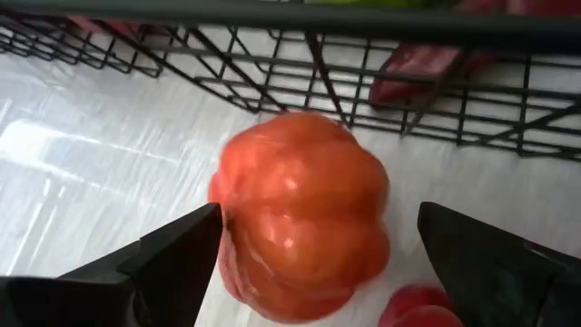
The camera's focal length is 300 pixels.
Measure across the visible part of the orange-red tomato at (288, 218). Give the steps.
Physical span ≈ 5.7 cm
Edge pixels: (223, 229), (385, 203)
Apparent span = √((385 - 223)² + (229 - 203)²) = 164 px
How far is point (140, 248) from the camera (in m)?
0.069
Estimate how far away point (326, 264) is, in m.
0.083
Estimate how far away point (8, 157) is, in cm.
21.9
